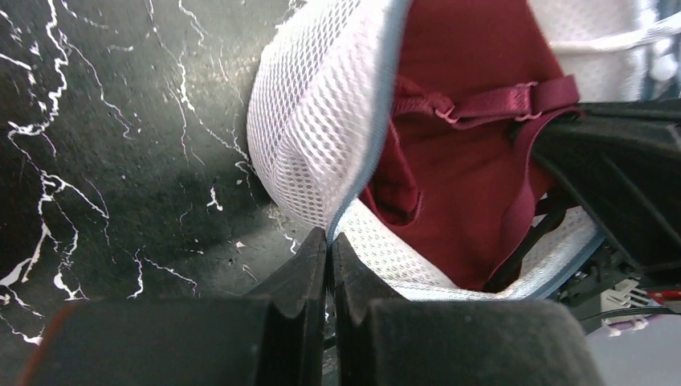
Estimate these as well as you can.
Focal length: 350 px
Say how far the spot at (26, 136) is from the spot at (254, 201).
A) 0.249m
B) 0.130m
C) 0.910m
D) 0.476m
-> B)
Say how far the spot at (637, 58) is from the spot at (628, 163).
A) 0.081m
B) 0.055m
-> B)
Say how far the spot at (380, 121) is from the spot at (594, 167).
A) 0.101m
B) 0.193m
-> A)
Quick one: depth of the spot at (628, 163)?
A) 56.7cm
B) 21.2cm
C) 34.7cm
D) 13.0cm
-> D)
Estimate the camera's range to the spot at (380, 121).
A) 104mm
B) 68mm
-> A)
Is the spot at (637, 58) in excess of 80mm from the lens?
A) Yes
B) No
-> A)
